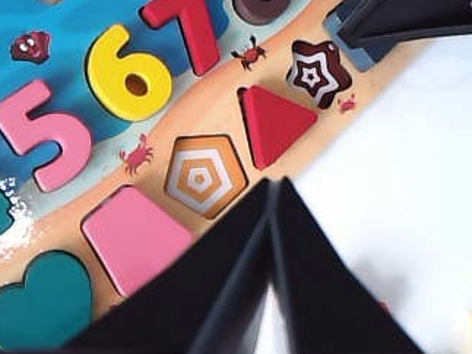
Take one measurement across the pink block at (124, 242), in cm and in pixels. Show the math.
Real size ~ 3.2 cm
Edges: (101, 262), (164, 210)
Apparent size = sqrt((164 - 101)**2 + (262 - 210)**2) = 82 px
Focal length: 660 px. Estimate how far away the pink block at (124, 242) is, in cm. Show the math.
Distance = focal length * real size / apparent size = 660 * 3.2 / 82 = 25.8 cm
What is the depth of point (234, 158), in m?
0.304
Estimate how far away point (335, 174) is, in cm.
31.9
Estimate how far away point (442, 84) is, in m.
0.358
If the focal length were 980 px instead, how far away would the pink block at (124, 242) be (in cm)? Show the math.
Distance = focal length * real size / apparent size = 980 * 3.2 / 82 = 38.2 cm
